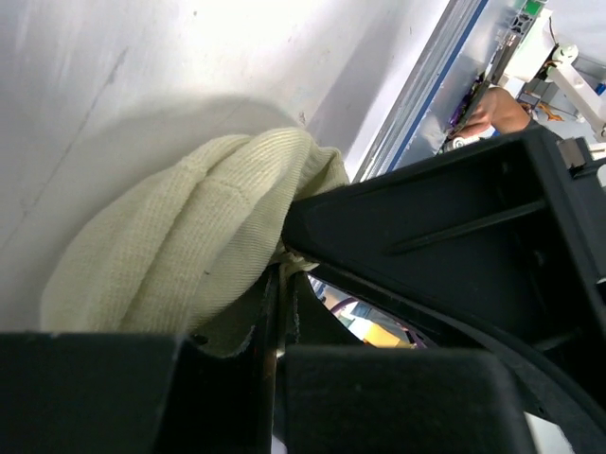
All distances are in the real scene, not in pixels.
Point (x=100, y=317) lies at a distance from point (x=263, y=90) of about 0.06 metres.
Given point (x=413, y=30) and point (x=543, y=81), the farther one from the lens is point (x=543, y=81).
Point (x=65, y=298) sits 0.07 metres from the camera.
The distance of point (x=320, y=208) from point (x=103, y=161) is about 0.07 metres.
